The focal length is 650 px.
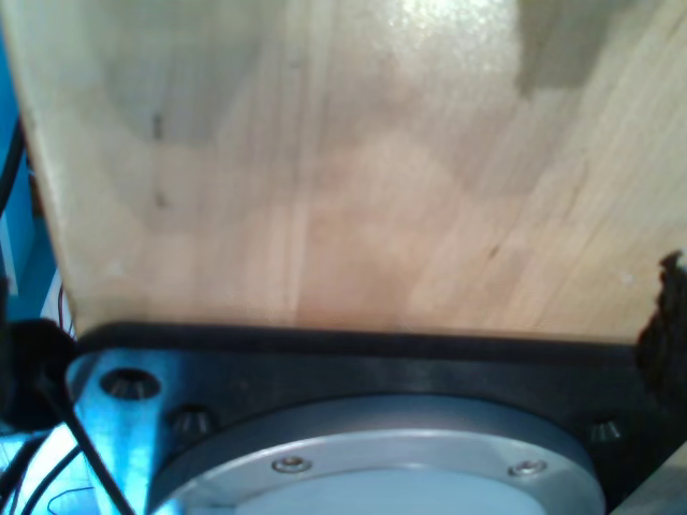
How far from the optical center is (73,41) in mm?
87

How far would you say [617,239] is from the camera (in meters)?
0.119

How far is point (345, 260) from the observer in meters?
0.119

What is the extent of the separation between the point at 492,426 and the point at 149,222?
0.081m

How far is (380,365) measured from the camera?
134 mm

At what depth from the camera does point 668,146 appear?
104 millimetres

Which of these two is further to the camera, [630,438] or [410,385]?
[630,438]

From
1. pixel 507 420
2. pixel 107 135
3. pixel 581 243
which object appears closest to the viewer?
pixel 107 135

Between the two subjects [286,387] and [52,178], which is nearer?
[52,178]

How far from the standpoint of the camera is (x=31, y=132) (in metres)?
0.096

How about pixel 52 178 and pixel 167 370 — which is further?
pixel 167 370

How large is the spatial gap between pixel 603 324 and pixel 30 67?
11.5 centimetres

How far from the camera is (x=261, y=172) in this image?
10.3cm

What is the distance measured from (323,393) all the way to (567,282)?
0.178 ft

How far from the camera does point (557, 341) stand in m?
0.140

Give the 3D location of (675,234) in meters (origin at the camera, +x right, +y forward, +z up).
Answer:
(0.060, 0.119, 0.005)

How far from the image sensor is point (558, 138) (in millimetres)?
102

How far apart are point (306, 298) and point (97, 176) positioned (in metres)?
0.044

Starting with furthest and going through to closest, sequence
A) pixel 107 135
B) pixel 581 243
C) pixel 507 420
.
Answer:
pixel 507 420 → pixel 581 243 → pixel 107 135

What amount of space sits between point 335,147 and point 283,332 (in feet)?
0.151

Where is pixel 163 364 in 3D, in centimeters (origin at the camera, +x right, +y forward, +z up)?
(-3.5, 12.9, -2.0)

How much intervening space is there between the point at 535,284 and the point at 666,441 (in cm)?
7.1

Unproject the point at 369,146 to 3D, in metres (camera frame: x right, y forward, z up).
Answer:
(0.004, 0.101, 0.018)
